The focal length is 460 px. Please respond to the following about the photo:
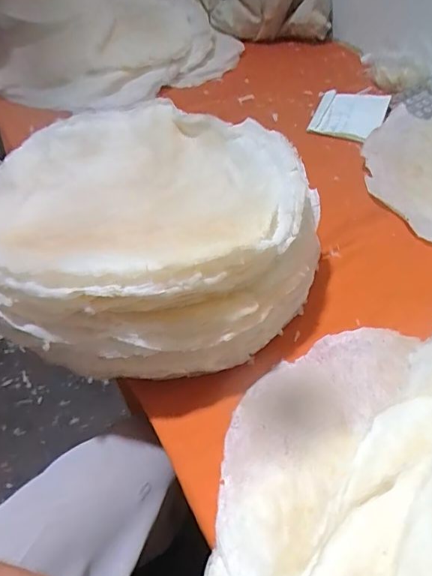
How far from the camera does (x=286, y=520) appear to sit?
0.379 meters

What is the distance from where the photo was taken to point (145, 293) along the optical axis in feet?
1.268

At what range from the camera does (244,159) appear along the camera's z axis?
53.5cm

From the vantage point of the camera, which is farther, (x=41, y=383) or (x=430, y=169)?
(x=41, y=383)

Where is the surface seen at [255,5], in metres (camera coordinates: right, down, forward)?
(0.092, -0.641, 1.058)

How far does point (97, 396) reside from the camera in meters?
1.137

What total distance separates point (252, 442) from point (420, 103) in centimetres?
76.5

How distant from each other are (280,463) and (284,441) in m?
0.023

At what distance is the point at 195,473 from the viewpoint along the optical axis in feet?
1.453

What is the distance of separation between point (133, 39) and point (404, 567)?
100.8 centimetres

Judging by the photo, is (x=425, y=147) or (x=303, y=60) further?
(x=303, y=60)

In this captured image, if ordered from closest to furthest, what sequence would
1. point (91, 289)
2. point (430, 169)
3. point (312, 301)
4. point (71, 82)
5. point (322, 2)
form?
point (91, 289) → point (312, 301) → point (430, 169) → point (71, 82) → point (322, 2)

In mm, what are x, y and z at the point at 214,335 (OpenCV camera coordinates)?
(-1, 45, 431)

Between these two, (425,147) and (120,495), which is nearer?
(120,495)

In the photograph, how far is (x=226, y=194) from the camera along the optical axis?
20.52 inches

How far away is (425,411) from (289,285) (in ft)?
0.597

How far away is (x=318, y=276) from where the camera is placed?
23.04 inches

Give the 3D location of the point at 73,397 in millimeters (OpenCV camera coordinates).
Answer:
(-345, 270, 1139)

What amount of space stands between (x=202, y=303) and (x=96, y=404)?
0.812m

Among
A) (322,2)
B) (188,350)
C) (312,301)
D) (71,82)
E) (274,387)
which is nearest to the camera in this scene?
(188,350)

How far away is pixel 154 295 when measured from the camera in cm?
38.8

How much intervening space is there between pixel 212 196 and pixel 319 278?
6.93 inches

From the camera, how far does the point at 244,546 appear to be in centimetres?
36.9
